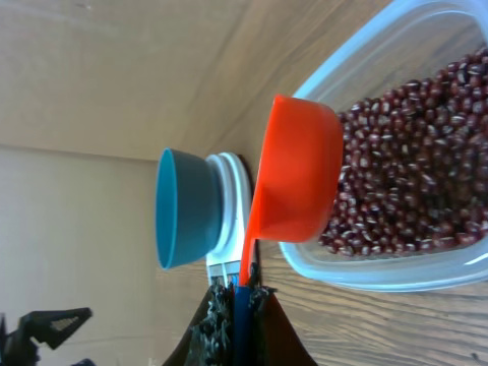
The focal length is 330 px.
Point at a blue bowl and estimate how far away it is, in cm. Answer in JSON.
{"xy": [188, 196], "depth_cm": 39.2}
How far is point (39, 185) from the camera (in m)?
1.052
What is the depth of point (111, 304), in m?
1.116
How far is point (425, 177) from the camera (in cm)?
17.0
